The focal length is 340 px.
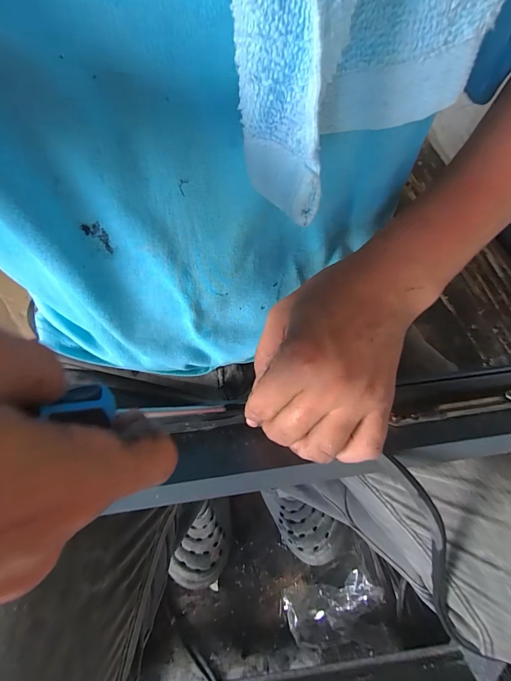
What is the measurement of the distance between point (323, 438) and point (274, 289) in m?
0.110

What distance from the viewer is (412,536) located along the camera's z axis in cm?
28.1

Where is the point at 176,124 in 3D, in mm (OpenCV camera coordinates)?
(-36, -98, 155)

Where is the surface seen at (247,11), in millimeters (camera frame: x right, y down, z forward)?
(-3, -106, 109)

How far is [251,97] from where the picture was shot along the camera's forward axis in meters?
0.127

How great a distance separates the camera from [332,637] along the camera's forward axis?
1.697 ft

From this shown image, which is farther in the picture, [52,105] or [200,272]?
[200,272]

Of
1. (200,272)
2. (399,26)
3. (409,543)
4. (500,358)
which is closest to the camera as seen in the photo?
(399,26)

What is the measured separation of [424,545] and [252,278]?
0.823 feet

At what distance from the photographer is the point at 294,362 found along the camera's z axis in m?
0.182

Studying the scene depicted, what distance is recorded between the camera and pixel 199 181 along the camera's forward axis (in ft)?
0.578

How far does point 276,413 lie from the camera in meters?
0.202

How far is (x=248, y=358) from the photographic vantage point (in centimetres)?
26.5

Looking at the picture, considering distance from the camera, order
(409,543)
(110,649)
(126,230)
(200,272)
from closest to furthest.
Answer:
(126,230), (200,272), (110,649), (409,543)

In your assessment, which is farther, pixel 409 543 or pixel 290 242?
pixel 409 543

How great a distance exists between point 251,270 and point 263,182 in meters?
0.078

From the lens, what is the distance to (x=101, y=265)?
7.59 inches

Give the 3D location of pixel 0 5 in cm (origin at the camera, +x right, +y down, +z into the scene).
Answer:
(-8.3, -10.9, 11.1)

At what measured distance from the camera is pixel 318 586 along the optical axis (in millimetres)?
546

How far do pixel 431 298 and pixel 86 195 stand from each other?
19.9cm

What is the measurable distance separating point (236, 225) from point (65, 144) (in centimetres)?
8.9

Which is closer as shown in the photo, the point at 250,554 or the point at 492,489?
the point at 492,489

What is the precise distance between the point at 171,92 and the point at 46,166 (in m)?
0.064
